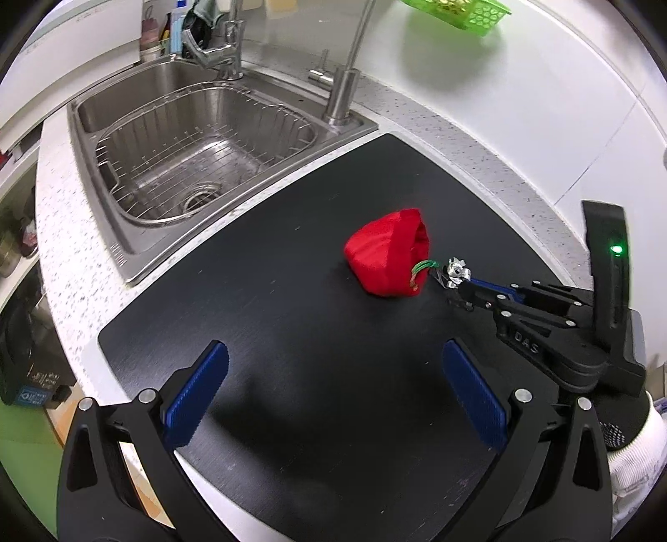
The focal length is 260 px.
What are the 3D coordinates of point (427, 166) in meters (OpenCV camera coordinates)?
(0.137, -0.152, 0.335)

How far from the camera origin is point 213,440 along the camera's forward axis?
0.416 ft

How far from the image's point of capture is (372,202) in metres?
0.265

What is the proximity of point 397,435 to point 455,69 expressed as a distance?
457mm

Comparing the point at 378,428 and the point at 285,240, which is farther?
the point at 285,240

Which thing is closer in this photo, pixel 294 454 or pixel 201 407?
pixel 201 407

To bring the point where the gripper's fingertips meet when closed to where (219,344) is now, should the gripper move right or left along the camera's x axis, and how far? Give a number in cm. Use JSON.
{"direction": "left", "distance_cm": 5.1}

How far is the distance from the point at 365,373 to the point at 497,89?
40.8cm

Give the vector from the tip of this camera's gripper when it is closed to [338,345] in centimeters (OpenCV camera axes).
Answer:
(0.4, 2.0, 5.1)

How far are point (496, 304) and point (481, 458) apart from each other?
0.141 m

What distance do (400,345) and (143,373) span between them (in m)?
0.197

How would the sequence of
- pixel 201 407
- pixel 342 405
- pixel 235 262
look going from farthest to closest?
pixel 235 262 → pixel 342 405 → pixel 201 407

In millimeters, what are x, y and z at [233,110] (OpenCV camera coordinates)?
(-190, -303, 393)

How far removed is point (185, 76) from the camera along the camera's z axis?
1.607 feet

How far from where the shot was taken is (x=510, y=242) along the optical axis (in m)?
0.300

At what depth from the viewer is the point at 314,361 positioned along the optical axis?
0.562 ft

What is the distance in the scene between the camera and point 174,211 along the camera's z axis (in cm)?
39.2

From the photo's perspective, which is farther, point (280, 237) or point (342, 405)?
point (280, 237)

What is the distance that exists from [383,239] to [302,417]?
13.6 cm

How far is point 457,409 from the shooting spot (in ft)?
0.564

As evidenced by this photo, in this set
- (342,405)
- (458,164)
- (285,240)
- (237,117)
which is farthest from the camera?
(237,117)

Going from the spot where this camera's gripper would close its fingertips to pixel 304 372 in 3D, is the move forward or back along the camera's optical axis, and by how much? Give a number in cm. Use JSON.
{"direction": "forward", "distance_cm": 3.5}

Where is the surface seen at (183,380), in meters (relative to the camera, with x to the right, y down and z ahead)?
(-0.054, 0.040, 0.075)

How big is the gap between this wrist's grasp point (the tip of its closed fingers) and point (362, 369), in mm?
63

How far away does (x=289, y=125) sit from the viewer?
0.350 meters

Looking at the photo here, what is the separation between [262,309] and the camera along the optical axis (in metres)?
0.182

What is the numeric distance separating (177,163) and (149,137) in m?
0.088
